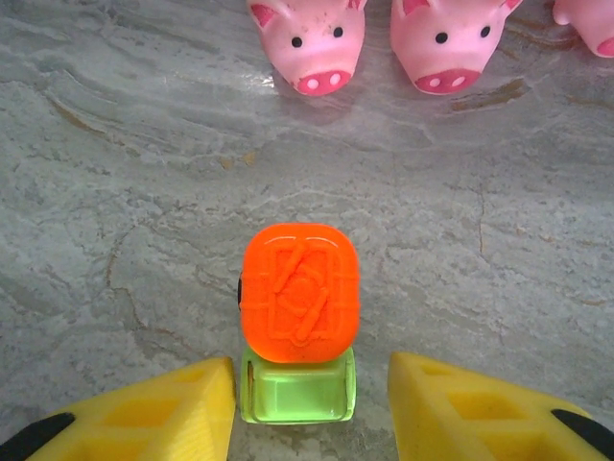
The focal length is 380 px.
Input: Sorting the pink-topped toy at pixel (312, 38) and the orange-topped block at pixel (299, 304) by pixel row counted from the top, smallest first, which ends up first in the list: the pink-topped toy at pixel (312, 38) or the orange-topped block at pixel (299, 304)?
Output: the pink-topped toy
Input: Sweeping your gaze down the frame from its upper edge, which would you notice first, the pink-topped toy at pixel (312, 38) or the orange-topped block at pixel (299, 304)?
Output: the pink-topped toy
